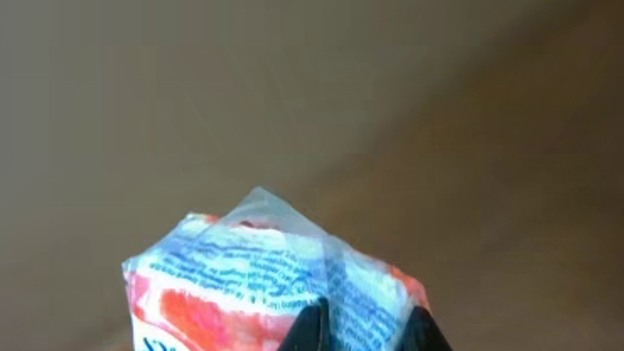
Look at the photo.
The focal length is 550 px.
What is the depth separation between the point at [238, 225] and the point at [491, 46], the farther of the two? 11.6 inches
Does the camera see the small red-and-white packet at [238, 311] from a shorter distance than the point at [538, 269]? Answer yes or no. yes
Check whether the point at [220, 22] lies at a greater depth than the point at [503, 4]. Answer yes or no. no
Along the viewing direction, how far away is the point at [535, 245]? 12.6 inches
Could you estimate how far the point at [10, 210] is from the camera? 12.3 inches
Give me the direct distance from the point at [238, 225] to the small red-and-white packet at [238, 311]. 0.8 inches
